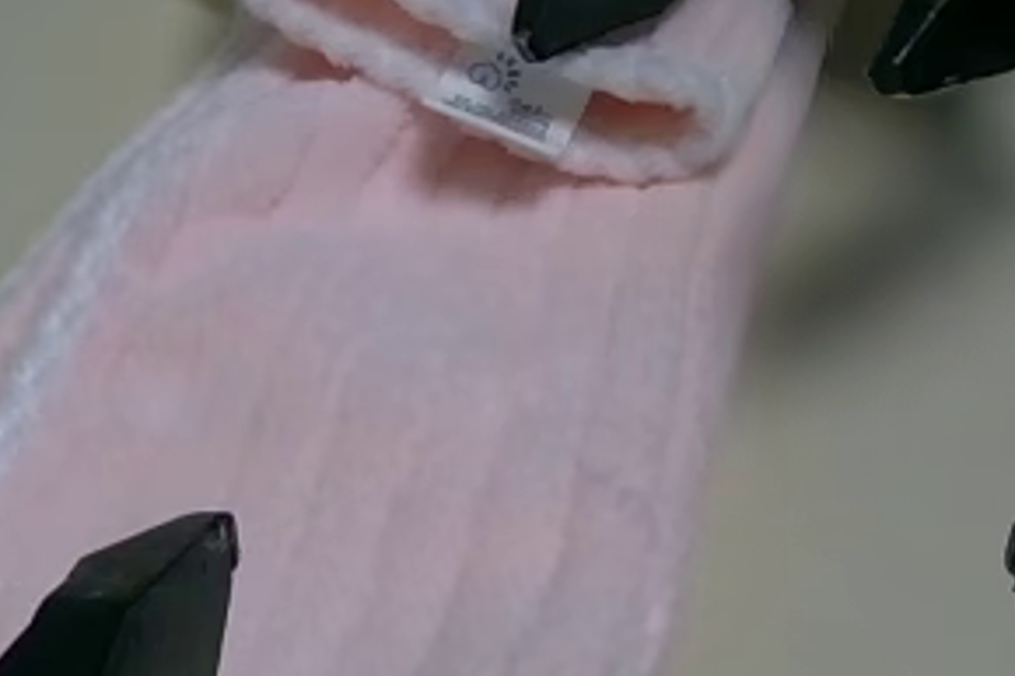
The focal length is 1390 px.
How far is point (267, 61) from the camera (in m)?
0.28
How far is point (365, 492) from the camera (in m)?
0.21
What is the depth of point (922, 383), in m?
0.23
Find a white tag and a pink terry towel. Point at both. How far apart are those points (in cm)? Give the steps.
White tag: at (519, 99), depth ≈ 24.7 cm
Pink terry towel: at (327, 316), depth ≈ 22.9 cm
Gap across the image ≈ 5.1 cm
Depth gap = 24.7 − 22.9 = 1.8 cm
Distance = √(gap across the image² + depth gap²) = √(5.1² + 1.8²) = 5.4 cm
